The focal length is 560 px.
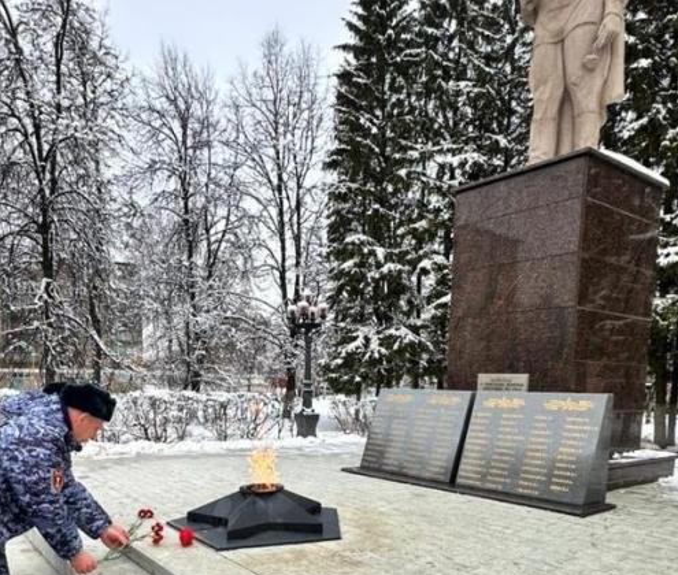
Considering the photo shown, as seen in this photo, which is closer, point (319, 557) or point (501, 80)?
point (319, 557)

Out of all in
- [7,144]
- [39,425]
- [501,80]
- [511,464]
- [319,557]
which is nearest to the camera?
[39,425]

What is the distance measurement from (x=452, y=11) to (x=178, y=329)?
13.5m

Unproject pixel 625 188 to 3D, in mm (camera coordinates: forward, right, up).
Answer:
(6548, 3108, 1077)

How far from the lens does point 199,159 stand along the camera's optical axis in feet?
61.0

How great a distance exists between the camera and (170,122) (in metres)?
18.9

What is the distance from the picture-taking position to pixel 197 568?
313 cm

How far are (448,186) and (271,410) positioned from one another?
816 cm

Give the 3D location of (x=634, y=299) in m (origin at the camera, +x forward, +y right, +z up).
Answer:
(6.60, 3.26, -0.14)

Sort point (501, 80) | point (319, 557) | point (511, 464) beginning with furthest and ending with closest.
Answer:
point (501, 80) > point (511, 464) > point (319, 557)

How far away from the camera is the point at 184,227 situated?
58.9ft

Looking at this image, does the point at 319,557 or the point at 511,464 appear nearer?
the point at 319,557

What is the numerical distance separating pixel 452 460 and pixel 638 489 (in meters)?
2.05

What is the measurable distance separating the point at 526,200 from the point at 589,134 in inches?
40.4

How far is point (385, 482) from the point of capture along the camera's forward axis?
19.5ft

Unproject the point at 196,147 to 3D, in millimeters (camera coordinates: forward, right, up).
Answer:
(18285, -4742, 4620)

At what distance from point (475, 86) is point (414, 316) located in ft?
22.9

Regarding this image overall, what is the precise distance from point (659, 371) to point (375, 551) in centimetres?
1305

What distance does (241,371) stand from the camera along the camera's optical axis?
18.3 m

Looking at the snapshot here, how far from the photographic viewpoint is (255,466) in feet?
13.1

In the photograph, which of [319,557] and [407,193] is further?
[407,193]

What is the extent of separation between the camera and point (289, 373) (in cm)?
1810

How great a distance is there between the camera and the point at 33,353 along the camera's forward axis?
46.7 ft
